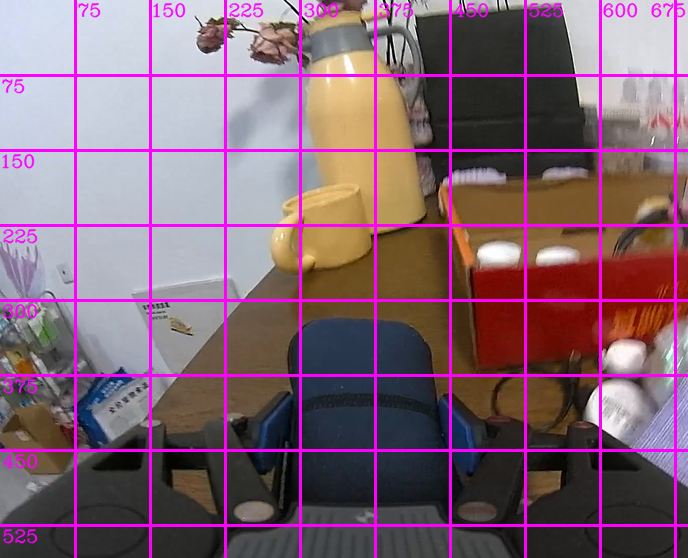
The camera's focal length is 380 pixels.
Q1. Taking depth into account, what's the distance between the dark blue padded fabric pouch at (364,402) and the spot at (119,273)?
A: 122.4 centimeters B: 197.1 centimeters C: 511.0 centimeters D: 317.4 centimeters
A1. A

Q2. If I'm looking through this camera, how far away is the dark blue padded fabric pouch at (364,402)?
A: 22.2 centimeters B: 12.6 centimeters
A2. B

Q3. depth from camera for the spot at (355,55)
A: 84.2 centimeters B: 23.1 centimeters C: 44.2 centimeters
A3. C

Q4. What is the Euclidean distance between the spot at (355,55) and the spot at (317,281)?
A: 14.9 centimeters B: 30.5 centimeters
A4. B

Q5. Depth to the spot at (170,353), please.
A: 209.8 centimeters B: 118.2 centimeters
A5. B

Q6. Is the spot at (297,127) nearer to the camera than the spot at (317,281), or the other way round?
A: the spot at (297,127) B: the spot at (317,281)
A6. B

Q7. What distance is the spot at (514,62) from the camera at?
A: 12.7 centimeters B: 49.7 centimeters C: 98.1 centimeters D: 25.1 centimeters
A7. B

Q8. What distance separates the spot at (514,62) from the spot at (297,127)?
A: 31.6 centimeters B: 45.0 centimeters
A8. B

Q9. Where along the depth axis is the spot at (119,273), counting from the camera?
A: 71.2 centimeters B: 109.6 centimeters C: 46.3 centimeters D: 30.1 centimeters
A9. B

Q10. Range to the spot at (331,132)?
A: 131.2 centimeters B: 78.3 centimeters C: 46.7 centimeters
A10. C

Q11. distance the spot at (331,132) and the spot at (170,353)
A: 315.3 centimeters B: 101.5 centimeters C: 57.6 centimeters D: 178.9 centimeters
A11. B

